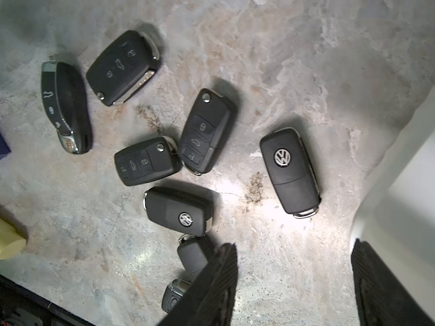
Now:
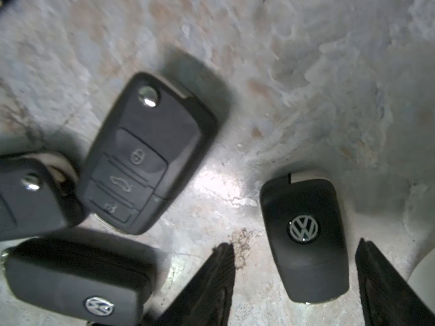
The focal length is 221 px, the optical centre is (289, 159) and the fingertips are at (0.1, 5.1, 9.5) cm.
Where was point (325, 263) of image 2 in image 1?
[297, 180]
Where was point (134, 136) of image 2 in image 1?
[200, 117]
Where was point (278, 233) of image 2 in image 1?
[269, 161]
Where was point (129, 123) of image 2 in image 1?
[198, 111]
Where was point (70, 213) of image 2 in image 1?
[174, 165]
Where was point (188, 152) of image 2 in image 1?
[224, 122]
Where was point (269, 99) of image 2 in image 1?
[261, 93]
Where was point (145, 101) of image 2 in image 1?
[204, 100]
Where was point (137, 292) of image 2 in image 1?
[203, 211]
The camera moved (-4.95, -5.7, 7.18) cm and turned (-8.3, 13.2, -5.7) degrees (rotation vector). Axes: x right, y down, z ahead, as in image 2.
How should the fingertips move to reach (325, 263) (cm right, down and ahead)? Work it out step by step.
Match in image 1: (297, 180)
Lens distortion: small
Without the rotation = (297, 180) rotated by (8.3, -13.2, 5.7) degrees = (245, 146)
Disparity in y = 146 - 263 = -117 px
Pixels from centre = 146 - 159 = -13 px
Depth = (focal length * move down - pixels from centre * move ahead) / disparity = (221 * (-5.7) - (-13) * 7.18) / (-117) = (-1259.7 - (-93.34)) / (-117) = -1166.36 / (-117) = 10.0 cm
Right of the camera ~ 1.6 cm
Down from the camera ~ 4.4 cm
Offset = (right, down, depth) - fingertips = (1.6, 4.4, 10.0) - (0.1, 5.1, 9.5) = (1.5, -0.7, 0.5) cm
Would closing now pinch that exact spot? maybe
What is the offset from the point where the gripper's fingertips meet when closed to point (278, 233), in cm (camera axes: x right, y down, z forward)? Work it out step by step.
Match in image 1: (269, 161)
Lens distortion: small
Without the rotation = (269, 161) rotated by (8.3, -13.2, 5.7) degrees = (217, 123)
Disparity in y = 123 - 233 = -110 px
Pixels from centre = 123 - 159 = -36 px
Depth = (focal length * move down - pixels from centre * move ahead) / disparity = (221 * (-5.7) - (-36) * 7.18) / (-110) = (-1259.7 - (-258.48)) / (-110) = -1001.22 / (-110) = 9.1 cm
Right of the camera ~ -0.4 cm
Down from the camera ~ 2.8 cm
Offset = (right, down, depth) - fingertips = (-0.4, 2.8, 9.1) - (0.1, 5.1, 9.5) = (-0.5, -2.3, -0.4) cm
Would closing now pinch that exact spot? no
